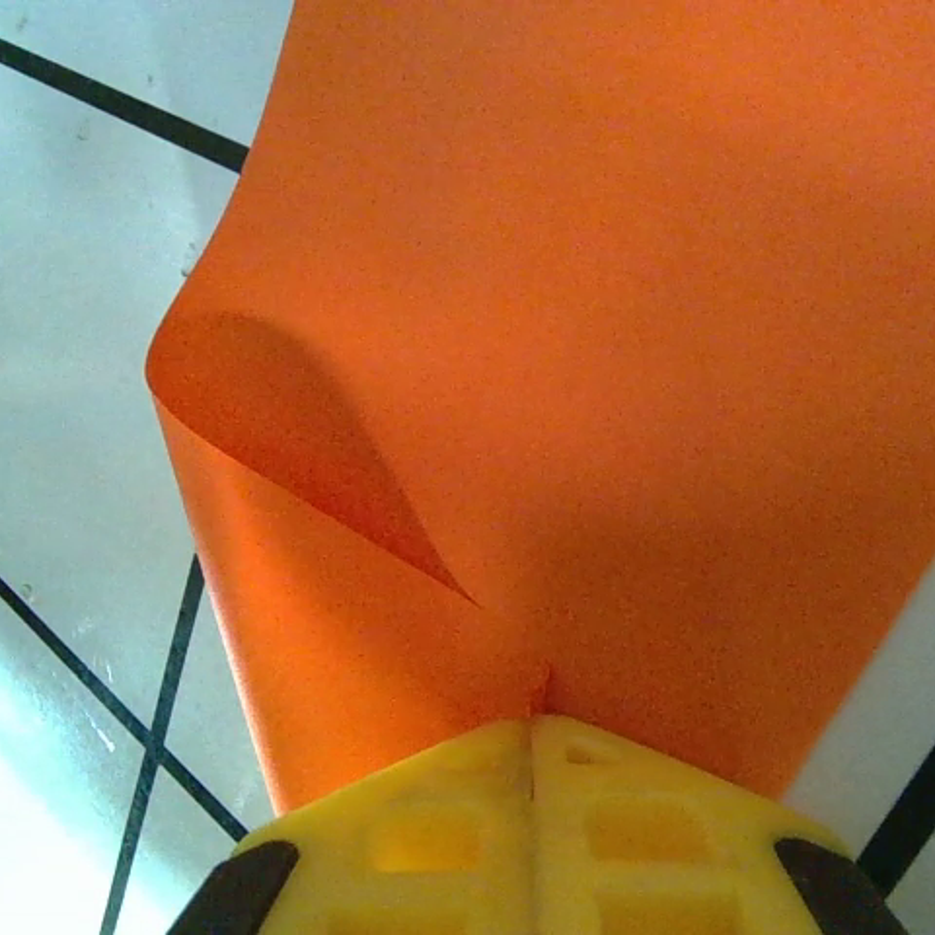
Give the straight-line distance between the paper @ (671, 351) and the tool tip.
0.051 meters
